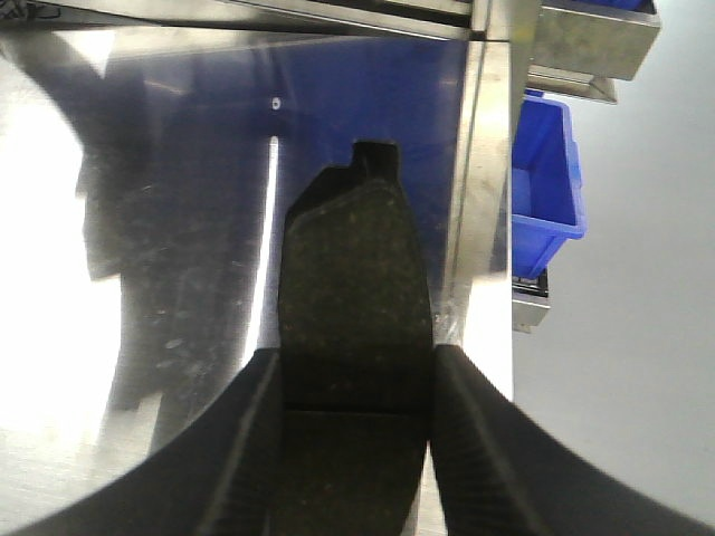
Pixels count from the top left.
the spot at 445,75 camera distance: 53 cm
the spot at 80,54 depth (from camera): 57 cm
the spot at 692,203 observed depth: 153 cm
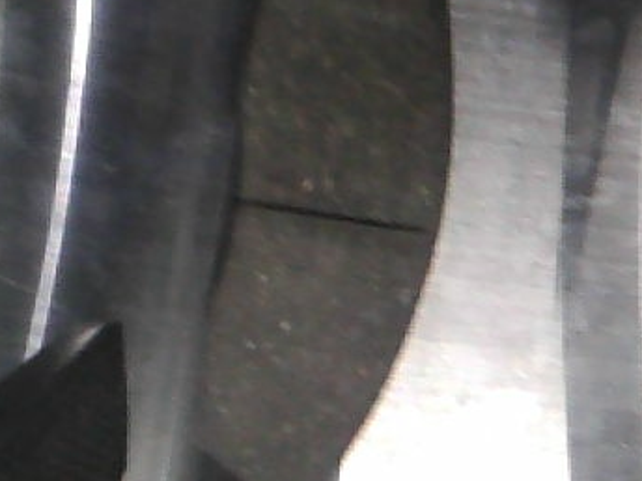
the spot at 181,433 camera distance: 18 cm
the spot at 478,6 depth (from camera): 15 cm
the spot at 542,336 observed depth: 17 cm
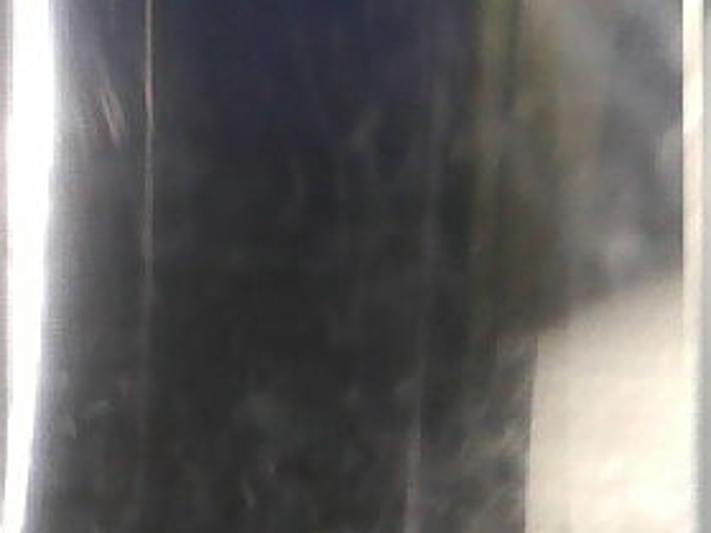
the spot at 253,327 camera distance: 28 cm
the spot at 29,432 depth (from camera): 28 cm
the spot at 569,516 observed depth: 27 cm
